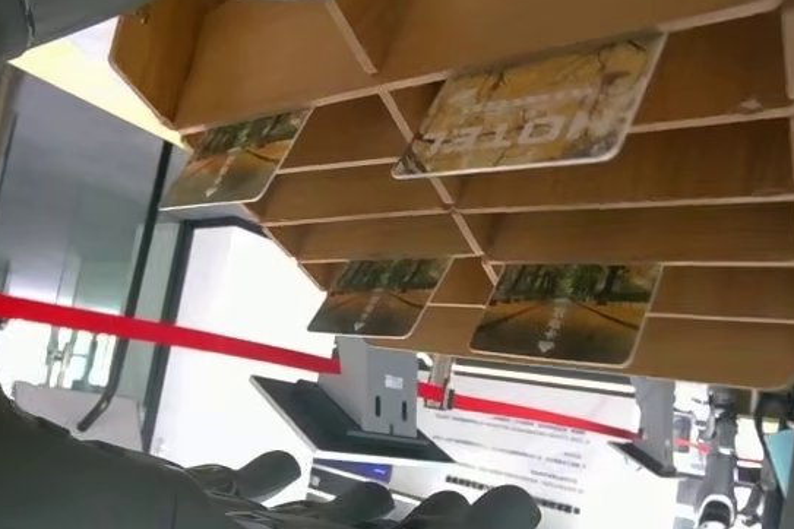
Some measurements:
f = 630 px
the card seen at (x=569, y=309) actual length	5.3 centimeters
